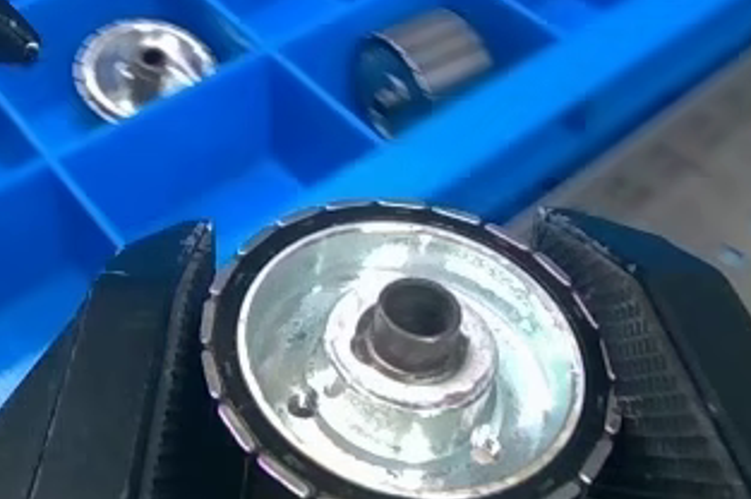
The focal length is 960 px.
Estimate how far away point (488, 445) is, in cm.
7.3
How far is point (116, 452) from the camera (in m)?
0.063
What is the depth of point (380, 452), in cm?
7.2
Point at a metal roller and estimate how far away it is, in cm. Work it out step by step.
Position in the image: (409, 373)
Edges: (220, 436), (618, 420)
Apparent size = sqrt((618 - 220)**2 + (436 - 420)**2) = 398 px
True size ~ 3.1 cm
Distance = focal length * true size / apparent size = 960 * 3.1 / 398 = 7.5 cm
